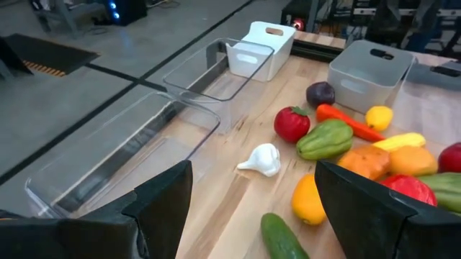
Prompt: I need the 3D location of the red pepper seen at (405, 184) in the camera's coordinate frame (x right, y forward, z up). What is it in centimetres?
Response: [24.4, 32.5, -7.4]

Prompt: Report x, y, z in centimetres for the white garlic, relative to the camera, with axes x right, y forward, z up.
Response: [4.9, 37.7, -4.9]

